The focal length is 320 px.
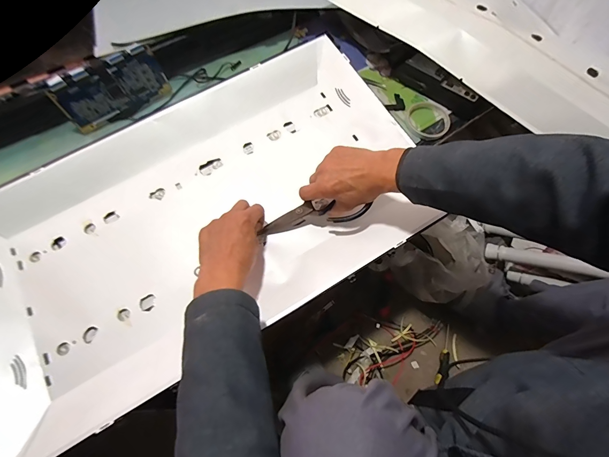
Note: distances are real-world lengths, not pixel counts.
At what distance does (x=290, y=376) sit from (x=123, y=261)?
407 millimetres

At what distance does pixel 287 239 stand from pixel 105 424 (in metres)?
0.336

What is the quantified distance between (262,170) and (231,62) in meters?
0.327

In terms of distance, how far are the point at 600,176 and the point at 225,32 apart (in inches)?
28.27

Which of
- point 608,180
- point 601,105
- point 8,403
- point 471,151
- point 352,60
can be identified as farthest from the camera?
point 352,60

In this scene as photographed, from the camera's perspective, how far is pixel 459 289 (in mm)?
635

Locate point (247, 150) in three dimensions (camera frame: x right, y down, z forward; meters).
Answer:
(-0.101, -0.139, 0.568)

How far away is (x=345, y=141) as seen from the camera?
583 millimetres

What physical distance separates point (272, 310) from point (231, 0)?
33.40 inches

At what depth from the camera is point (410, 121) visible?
62.5 centimetres

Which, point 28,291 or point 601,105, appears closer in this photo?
point 28,291

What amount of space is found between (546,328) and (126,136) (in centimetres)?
84.4

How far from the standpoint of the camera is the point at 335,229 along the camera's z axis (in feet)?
1.712

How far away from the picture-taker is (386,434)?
0.823 feet

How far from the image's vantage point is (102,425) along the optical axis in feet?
1.297

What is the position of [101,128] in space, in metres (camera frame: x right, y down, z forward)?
(-0.411, -0.202, 0.646)

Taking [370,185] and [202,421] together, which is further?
[370,185]

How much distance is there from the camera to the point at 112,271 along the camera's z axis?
1.625 feet

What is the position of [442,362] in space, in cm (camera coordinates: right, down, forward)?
(30.0, 29.1, 69.5)

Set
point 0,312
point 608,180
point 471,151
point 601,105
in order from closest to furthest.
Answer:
1. point 608,180
2. point 471,151
3. point 0,312
4. point 601,105

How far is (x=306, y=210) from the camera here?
0.501m

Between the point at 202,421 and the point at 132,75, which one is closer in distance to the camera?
the point at 202,421

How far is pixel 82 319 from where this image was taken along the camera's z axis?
0.470 m
